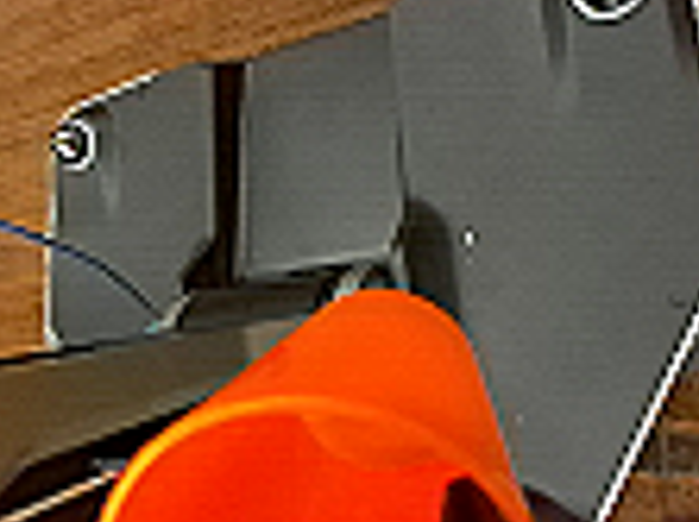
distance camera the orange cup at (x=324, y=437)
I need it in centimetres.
Close to 16.1 cm.
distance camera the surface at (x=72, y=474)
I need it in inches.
Close to 9.4 in.
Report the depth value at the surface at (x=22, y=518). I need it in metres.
Around 0.228 m.
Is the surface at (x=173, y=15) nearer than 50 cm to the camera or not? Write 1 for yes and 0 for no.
0
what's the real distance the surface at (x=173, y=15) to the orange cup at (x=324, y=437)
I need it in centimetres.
It's about 88.0 cm.
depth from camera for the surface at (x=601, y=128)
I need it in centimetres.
Roughly 38.8 cm.
